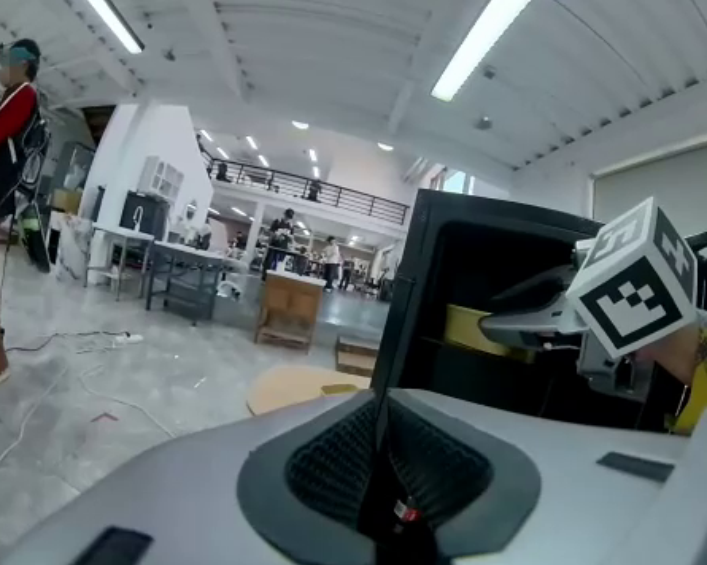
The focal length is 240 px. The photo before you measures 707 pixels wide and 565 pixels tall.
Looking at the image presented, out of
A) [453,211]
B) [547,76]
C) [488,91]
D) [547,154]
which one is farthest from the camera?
[547,154]

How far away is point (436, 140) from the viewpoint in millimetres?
2530

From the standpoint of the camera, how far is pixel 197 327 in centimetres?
231.9

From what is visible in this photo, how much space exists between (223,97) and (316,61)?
4.523 feet

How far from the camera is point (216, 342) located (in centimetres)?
214.6

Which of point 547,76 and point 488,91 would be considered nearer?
point 547,76

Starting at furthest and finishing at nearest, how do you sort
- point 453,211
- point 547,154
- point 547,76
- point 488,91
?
point 547,154 → point 488,91 → point 547,76 → point 453,211

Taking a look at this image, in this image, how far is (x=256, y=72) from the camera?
6.655 feet

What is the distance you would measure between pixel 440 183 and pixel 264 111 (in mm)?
3415

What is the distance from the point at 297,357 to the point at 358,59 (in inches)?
113.43

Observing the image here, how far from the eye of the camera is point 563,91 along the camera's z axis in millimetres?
1217

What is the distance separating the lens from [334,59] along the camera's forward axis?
173.3 centimetres

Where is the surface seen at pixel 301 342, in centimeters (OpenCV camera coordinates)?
(-58.2, 65.6, 261.2)

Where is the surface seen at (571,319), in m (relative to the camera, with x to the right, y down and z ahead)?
(0.176, 0.033, 0.149)

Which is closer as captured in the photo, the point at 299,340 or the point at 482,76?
the point at 482,76

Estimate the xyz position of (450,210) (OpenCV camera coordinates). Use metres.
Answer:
(0.103, -0.078, 0.238)

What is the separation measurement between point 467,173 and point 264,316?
295.8 centimetres

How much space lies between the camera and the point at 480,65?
1.364 m

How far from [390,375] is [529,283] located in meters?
0.187

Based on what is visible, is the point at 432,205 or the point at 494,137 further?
the point at 494,137

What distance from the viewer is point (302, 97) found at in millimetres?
2379

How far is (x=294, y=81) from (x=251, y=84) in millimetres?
582

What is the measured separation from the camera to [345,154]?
13.646 ft
